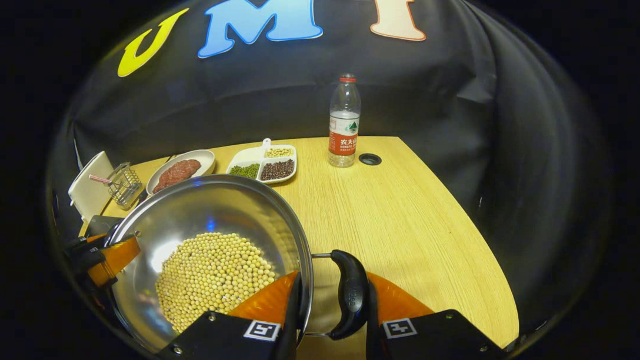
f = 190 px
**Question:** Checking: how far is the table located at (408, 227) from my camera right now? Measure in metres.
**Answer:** Approximately 0.271 m

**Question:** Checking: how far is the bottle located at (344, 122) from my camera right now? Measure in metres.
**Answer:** Approximately 0.359 m

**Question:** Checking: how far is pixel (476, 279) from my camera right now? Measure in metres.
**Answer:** Approximately 0.171 m

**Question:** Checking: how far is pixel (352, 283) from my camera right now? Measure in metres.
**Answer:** Approximately 0.101 m

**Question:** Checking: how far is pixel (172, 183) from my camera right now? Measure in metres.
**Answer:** Approximately 0.351 m

